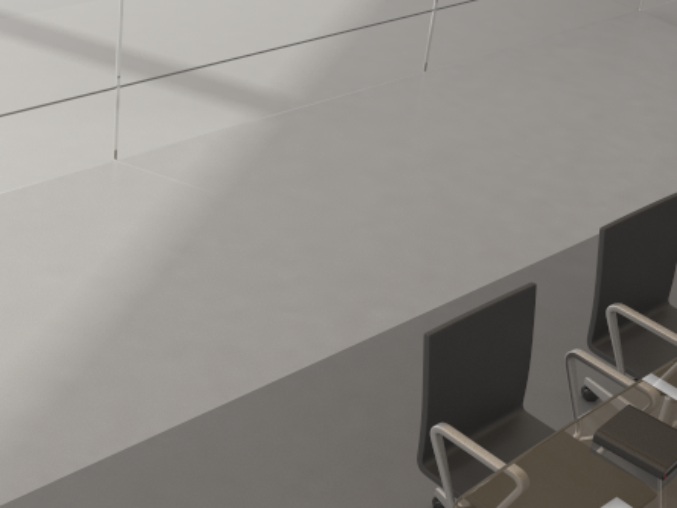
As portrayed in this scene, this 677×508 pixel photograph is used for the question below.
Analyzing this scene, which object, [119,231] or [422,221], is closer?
[119,231]

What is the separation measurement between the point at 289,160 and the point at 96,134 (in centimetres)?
83

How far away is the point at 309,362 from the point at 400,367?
307 mm

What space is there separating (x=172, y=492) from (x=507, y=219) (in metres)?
2.18

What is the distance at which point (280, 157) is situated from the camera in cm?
573

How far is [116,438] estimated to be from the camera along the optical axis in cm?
402

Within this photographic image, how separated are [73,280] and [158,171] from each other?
2.97 ft

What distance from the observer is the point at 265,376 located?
172 inches

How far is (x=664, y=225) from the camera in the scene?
4.05 meters

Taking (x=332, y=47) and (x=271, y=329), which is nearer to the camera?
(x=271, y=329)

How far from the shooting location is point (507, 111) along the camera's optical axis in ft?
21.1

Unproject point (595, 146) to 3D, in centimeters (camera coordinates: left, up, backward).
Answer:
(-118, 49, -621)

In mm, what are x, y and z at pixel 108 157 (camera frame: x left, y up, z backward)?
(935, 393, -5489)

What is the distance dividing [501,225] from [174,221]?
1317 mm

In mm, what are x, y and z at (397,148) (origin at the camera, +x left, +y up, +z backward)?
(-261, 466, -5945)

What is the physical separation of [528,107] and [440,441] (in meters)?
3.54

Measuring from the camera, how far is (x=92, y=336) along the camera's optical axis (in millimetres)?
4449

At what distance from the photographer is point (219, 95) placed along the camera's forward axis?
5778mm

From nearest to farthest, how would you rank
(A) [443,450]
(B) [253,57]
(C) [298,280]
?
(A) [443,450] → (C) [298,280] → (B) [253,57]

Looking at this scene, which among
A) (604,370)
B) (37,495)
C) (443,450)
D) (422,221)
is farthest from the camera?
(422,221)

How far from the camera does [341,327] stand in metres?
4.68

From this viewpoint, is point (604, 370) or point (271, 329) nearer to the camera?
point (604, 370)

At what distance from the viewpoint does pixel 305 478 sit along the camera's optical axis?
3960 mm
